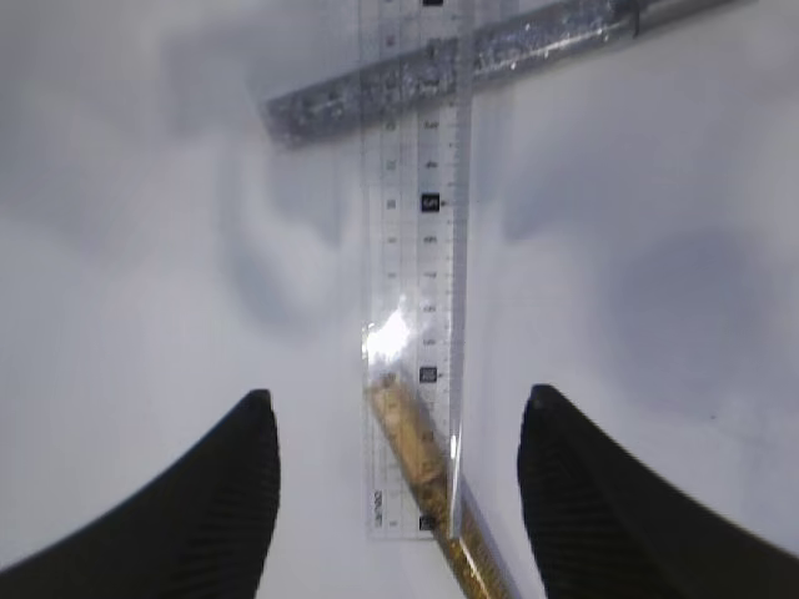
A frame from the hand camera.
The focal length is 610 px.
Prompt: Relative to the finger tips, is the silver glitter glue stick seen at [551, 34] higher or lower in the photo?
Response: In the photo, the silver glitter glue stick seen at [551, 34] appears higher than the finger tips.

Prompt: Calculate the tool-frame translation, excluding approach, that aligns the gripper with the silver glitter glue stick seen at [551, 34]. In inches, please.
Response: The alignment correction needed for the silver glitter glue stick seen at [551, 34] in the end effector's frame is 1.6 inches right and 2.5 inches up.

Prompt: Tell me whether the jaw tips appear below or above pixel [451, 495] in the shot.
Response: The jaw tips appear above pixel [451, 495] in the shot.

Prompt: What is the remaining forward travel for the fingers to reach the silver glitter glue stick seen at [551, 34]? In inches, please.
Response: The silver glitter glue stick seen at [551, 34]: 2.8 inches.

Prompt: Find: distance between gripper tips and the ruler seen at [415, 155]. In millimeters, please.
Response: 81 millimeters, roughly.

